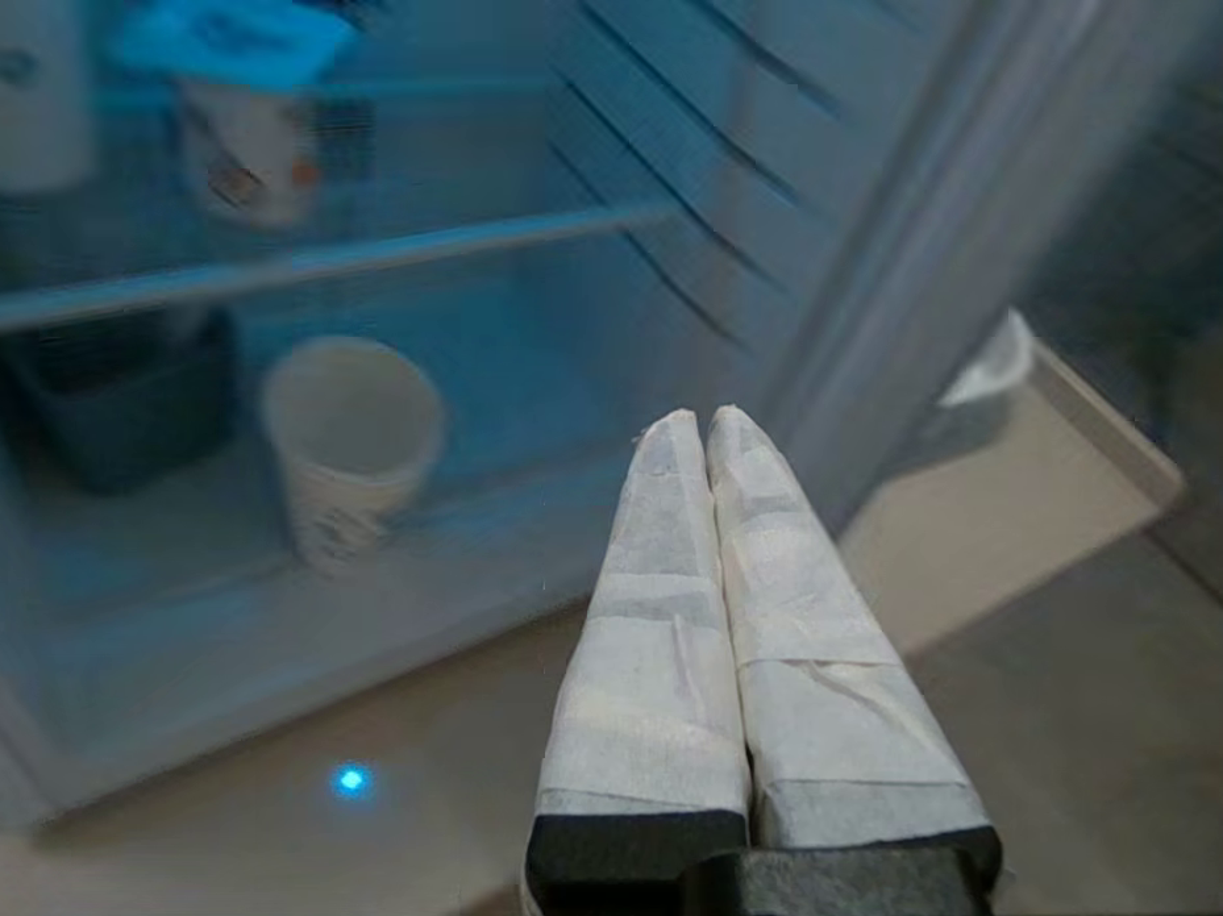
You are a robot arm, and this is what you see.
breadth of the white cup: 0.070 m
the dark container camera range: 0.366 m
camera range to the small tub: 0.293 m
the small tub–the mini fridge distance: 0.204 m
